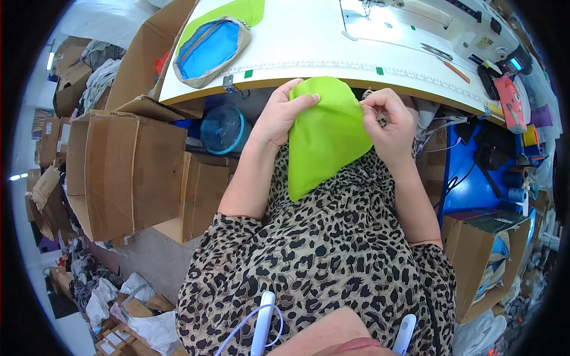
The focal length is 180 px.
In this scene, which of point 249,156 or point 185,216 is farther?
point 185,216

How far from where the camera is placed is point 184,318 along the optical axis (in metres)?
0.143

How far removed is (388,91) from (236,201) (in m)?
0.296

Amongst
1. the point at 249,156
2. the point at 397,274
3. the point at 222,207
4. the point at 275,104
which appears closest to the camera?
the point at 397,274

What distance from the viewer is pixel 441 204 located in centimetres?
43.3

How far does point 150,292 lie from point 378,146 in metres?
2.525

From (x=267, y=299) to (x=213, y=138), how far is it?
973 millimetres

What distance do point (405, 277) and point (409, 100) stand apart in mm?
541

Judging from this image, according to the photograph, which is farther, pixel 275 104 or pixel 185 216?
pixel 185 216

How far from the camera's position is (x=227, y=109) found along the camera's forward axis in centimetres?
86.9

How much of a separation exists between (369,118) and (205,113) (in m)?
0.955

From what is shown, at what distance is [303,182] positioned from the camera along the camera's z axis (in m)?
0.328

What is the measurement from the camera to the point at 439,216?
42.5cm

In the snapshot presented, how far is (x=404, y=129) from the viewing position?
186mm

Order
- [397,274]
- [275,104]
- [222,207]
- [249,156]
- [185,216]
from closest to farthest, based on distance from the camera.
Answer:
1. [397,274]
2. [275,104]
3. [249,156]
4. [222,207]
5. [185,216]

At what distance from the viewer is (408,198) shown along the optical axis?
0.805ft

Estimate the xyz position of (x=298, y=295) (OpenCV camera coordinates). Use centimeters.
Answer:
(0.9, 13.1, 17.2)

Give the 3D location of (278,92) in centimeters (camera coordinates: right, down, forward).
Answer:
(-1.8, -12.6, 24.8)

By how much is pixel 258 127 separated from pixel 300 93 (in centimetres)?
8.0

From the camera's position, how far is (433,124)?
0.515 metres

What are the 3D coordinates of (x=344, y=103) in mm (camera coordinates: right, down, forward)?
(78, -108, 239)

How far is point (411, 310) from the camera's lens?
0.135 metres
